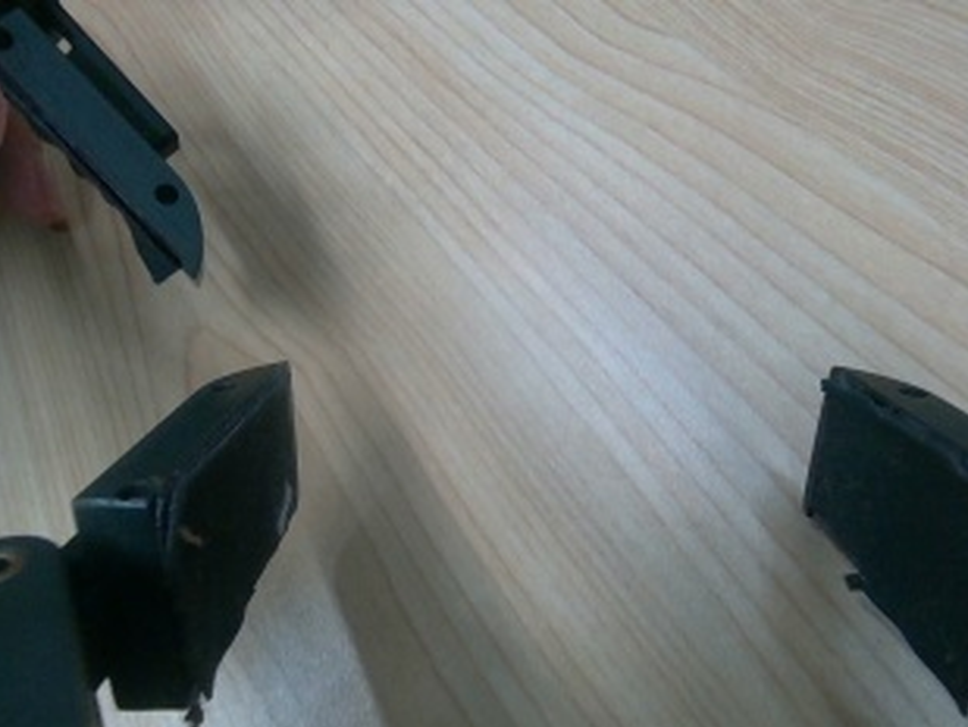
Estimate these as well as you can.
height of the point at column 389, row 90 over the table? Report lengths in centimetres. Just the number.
0
